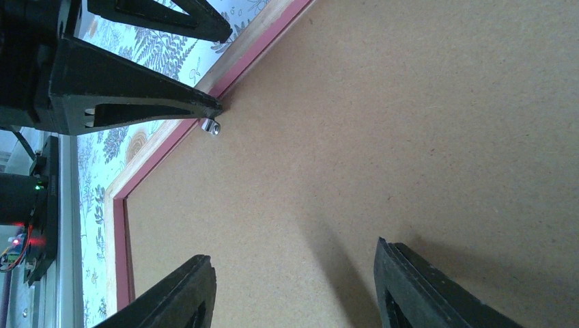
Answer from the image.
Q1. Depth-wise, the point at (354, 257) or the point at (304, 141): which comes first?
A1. The point at (354, 257).

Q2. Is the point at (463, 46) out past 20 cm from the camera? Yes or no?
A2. No.

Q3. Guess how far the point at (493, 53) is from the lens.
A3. 9.9 cm.

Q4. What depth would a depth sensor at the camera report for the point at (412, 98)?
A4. 11.0 cm.

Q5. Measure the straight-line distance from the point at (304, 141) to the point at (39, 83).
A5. 11.2 cm.

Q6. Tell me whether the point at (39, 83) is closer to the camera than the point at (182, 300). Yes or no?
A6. No.

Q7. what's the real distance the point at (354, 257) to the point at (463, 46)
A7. 8.7 cm.

